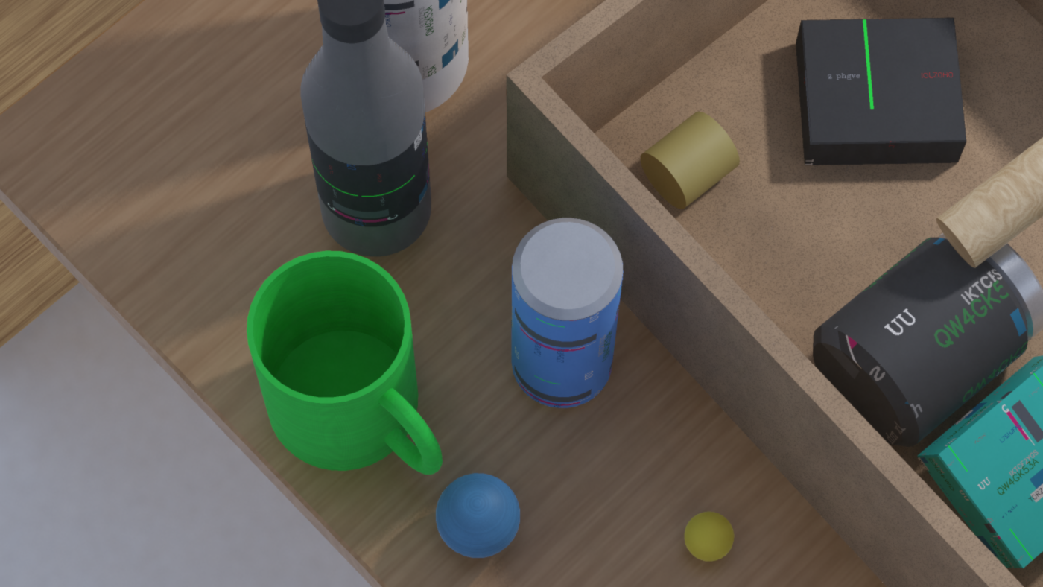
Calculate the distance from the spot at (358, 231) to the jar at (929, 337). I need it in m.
around 0.30m
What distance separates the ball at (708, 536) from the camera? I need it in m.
around 1.20m
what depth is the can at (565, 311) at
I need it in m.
around 1.13m
